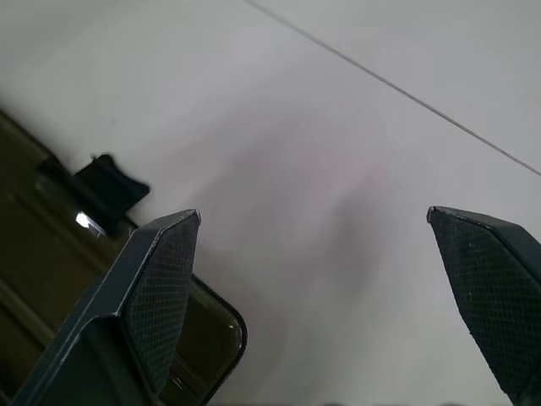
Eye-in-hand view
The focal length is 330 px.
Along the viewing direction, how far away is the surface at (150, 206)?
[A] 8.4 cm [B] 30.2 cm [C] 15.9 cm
C
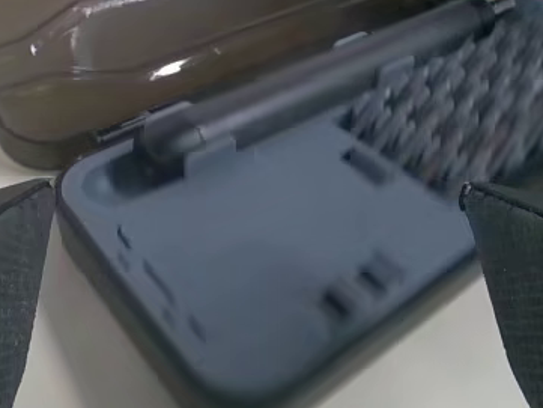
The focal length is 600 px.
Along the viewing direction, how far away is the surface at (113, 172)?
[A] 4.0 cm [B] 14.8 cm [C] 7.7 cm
B
